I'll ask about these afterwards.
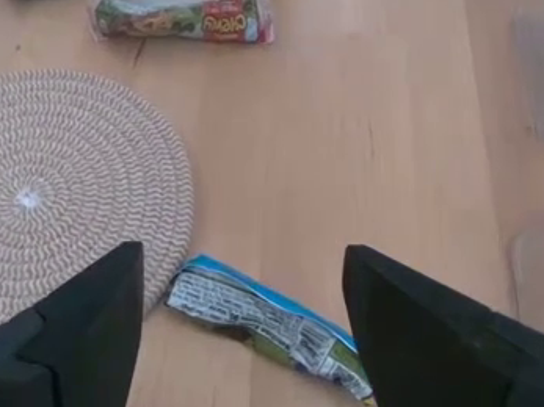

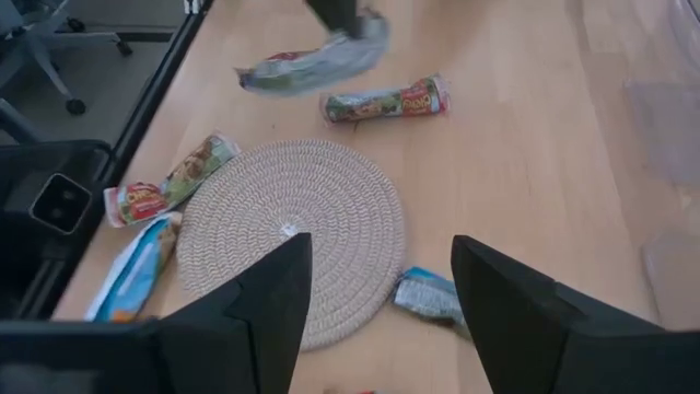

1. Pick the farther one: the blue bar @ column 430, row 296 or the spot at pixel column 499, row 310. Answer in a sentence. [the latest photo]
That would be the blue bar @ column 430, row 296.
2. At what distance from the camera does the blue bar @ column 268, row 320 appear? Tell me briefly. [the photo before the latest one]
10.3 in from the camera.
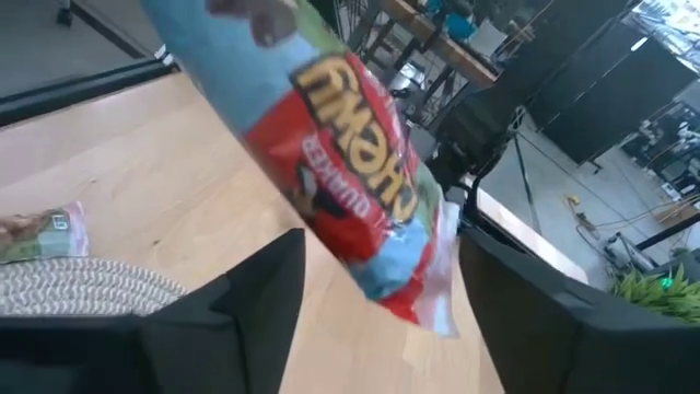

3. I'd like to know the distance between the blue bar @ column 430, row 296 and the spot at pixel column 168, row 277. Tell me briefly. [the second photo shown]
Around 8.6 in, point to point.
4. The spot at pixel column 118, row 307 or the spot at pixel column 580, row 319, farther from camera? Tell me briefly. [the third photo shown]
The spot at pixel column 118, row 307.
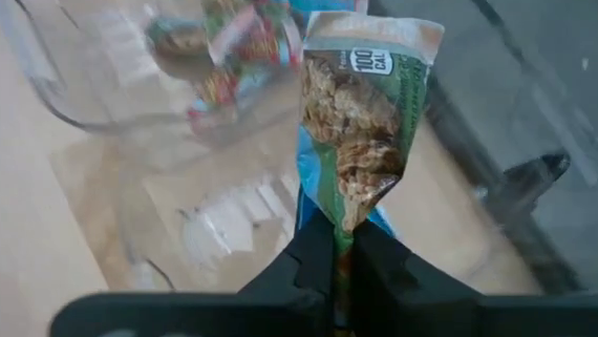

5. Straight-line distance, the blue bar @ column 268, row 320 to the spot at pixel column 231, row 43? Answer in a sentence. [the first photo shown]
They're about 8.1 in apart.
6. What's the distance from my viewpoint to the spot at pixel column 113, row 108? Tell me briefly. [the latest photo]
10.7 in or so.
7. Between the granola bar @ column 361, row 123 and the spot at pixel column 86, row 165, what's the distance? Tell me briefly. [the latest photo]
About 9.5 in apart.
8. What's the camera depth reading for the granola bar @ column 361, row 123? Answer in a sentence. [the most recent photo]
The granola bar @ column 361, row 123 sits about 3.5 in away.
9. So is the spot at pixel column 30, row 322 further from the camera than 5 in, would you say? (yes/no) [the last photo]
yes
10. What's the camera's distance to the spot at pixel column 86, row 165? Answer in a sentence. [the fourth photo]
That's 10.0 in.
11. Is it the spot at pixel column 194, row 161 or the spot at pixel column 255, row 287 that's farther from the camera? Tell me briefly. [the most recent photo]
The spot at pixel column 194, row 161, by depth.
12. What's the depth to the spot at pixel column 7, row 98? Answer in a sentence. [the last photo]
I'd say 10.2 in.
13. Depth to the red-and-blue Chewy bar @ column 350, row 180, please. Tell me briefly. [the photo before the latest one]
Somewhere near 2.3 in.
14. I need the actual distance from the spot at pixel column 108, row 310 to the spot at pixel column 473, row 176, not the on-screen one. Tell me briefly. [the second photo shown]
~12.7 in
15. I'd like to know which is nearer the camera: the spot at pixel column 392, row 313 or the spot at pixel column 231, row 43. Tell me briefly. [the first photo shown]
Going with the spot at pixel column 392, row 313.
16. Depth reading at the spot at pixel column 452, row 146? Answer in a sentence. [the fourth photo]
Its depth is about 12.2 in.
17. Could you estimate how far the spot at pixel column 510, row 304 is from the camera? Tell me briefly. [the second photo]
Somewhere near 2.9 in.
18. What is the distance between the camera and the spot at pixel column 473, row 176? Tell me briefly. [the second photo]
Depth: 13.0 in.
